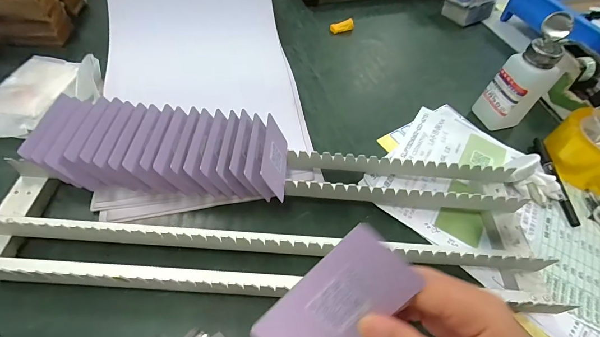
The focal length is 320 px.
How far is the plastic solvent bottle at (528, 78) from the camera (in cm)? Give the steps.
Edge pixels: (573, 20), (480, 121)
Actual size ~ 18.8 cm
Size in pixels = sqrt((573 - 480)**2 + (121 - 20)**2) = 137 px
Depth = focal length * actual size / size in pixels = 320 * 18.8 / 137 = 43.9 cm
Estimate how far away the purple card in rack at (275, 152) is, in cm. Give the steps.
Edge pixels: (268, 113), (282, 202)
Actual size ~ 9.6 cm
Size in pixels = sqrt((282 - 268)**2 + (202 - 113)**2) = 90 px
Depth = focal length * actual size / size in pixels = 320 * 9.6 / 90 = 34.1 cm
